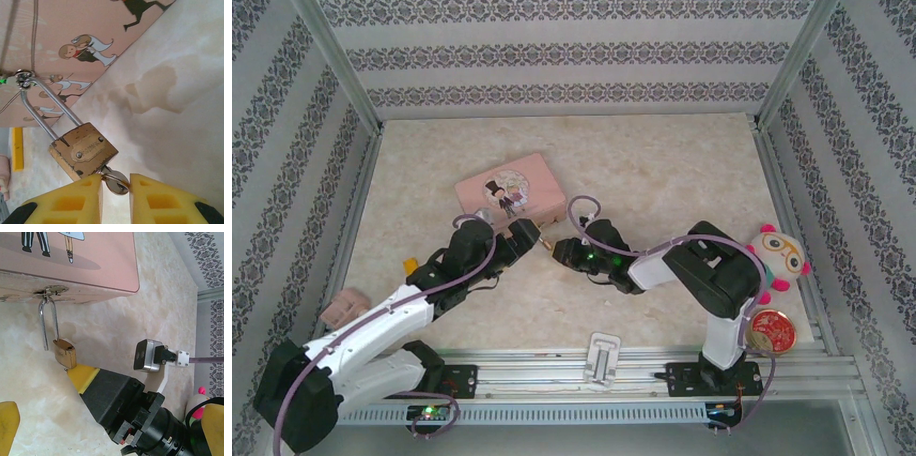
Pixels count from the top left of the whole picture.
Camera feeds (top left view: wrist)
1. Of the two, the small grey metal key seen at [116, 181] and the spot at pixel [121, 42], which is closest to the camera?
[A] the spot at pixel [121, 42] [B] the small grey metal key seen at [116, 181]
[B]
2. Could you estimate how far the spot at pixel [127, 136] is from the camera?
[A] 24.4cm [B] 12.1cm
[B]
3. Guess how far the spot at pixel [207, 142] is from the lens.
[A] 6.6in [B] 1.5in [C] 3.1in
[C]
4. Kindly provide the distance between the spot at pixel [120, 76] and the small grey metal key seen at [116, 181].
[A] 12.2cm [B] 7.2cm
[B]
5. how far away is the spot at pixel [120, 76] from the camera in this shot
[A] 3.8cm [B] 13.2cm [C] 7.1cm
[B]
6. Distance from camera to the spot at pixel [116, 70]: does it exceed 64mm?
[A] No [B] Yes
[B]
